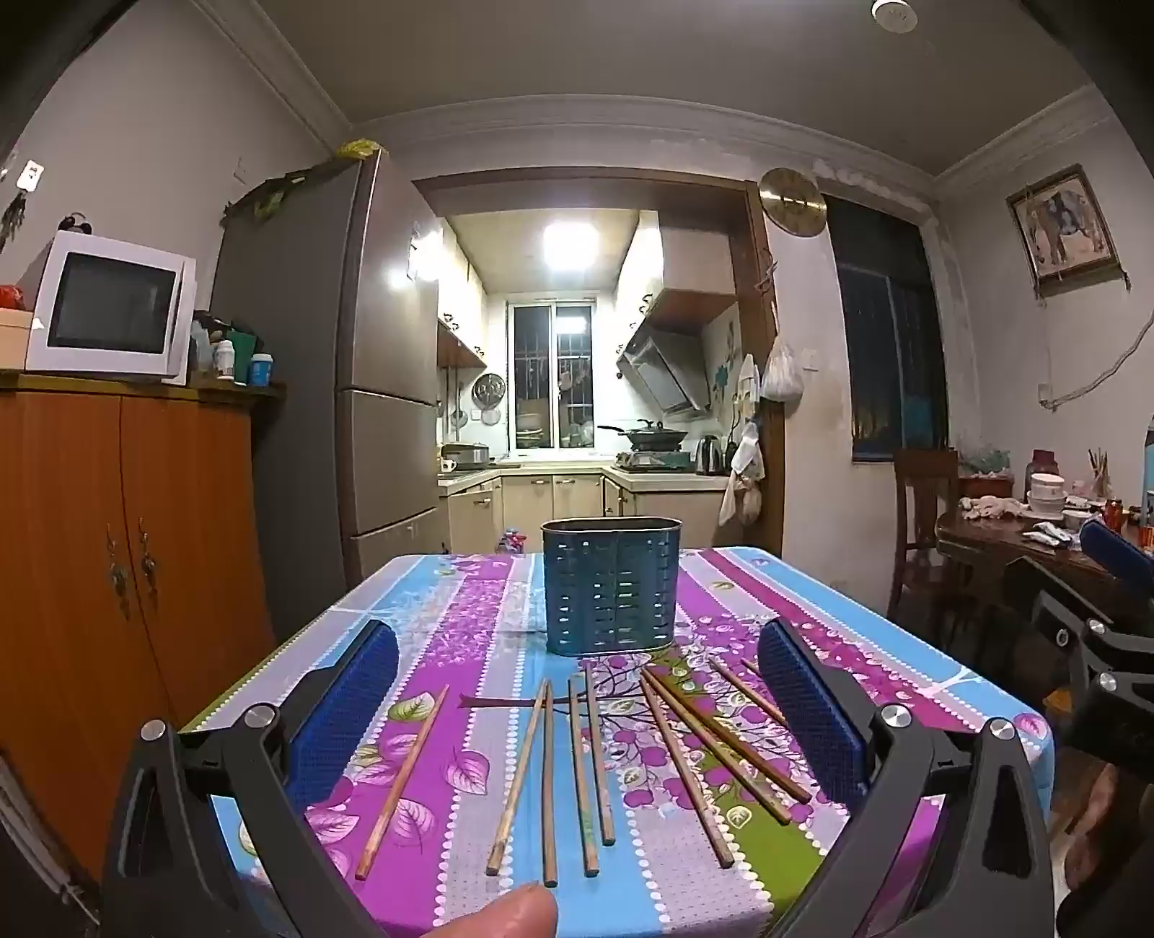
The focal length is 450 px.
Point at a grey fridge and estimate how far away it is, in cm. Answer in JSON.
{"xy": [314, 268], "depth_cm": 91.1}
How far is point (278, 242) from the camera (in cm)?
91.3
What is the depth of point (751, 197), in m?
1.520
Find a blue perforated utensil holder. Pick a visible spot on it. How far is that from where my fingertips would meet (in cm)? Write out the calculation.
Where the fingertips would meet: pixel (574, 607), depth ≈ 13.1 cm
Blue perforated utensil holder: pixel (611, 571), depth ≈ 45.5 cm
Forward = object depth - fingertip depth = 45.5 - 13.1 = 32.4 cm
Right of the fingertips ≈ 3.7 cm
Down from the fingertips ≈ 4.8 cm
Total distance = √(forward² + right² + down²) = √(32.4² + 3.7² + 4.8²) = 33.0 cm
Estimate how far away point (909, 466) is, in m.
1.637
